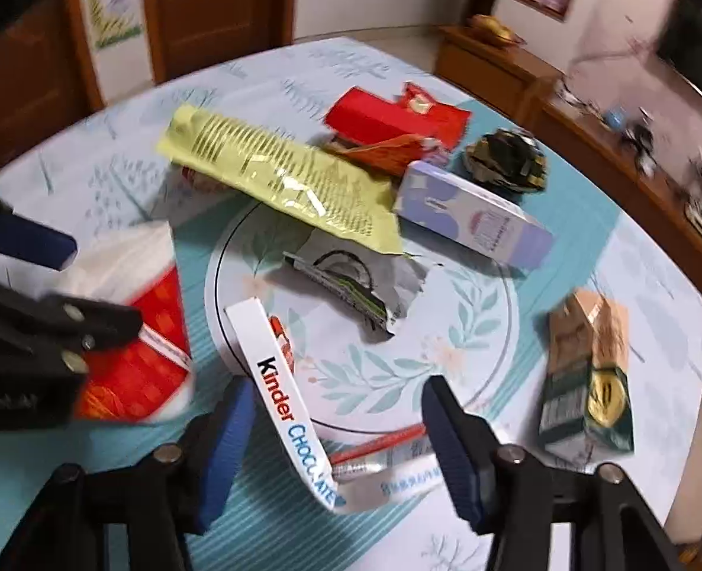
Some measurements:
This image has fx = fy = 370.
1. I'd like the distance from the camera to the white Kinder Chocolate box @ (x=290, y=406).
11.4cm.
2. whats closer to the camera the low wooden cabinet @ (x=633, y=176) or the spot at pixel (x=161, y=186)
The spot at pixel (x=161, y=186).
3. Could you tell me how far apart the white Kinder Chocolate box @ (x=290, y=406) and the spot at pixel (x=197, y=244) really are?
15.1cm.
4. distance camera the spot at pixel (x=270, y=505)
14.6cm.
